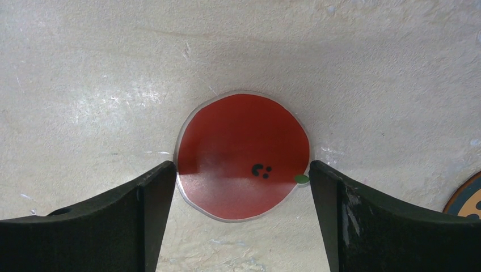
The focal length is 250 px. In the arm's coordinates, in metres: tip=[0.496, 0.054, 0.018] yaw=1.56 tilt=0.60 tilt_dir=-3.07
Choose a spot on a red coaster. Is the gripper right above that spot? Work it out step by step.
Red coaster: at (243, 154)
Spot straight below the gripper: (242, 165)
Offset right in the image ≈ 0.001 m
Offset up in the image ≈ 0.007 m
Image right, in the arm's axes = (cos(yaw), sin(yaw)) = (cos(1.56), sin(1.56)) = (0.011, 1.000)
Image up, in the arm's axes = (-sin(yaw), cos(yaw)) = (-1.000, 0.011)
Move = offset right × image right + offset up × image up = 0.001 × (0.011, 1.000) + 0.007 × (-1.000, 0.011) = (-0.007, 0.001) m
New position = tip + move = (0.496, 0.054) + (-0.007, 0.001) = (0.489, 0.055) m
Length of the move = √((-0.007)² + 0.001²) = 0.007 m
Lined up (within 0.02 m)? 0.007 < 0.02, so yes
